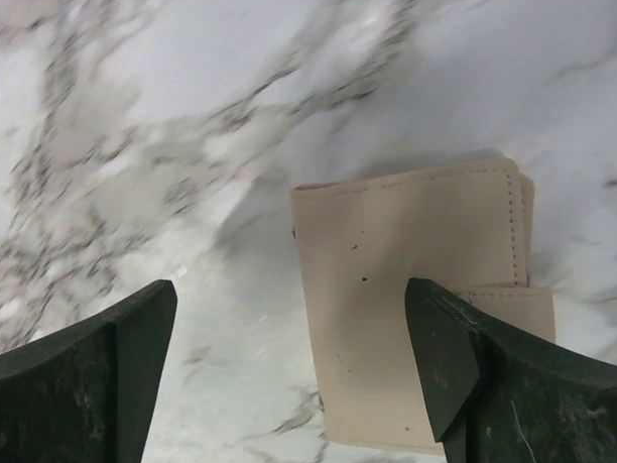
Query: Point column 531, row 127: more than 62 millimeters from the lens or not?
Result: yes
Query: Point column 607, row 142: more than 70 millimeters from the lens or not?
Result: yes
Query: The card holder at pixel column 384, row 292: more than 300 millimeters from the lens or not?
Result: no
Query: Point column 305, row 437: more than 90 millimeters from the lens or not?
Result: yes
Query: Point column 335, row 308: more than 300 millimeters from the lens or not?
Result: no
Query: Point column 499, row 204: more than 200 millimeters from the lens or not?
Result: no
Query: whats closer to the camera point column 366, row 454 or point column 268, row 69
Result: point column 268, row 69
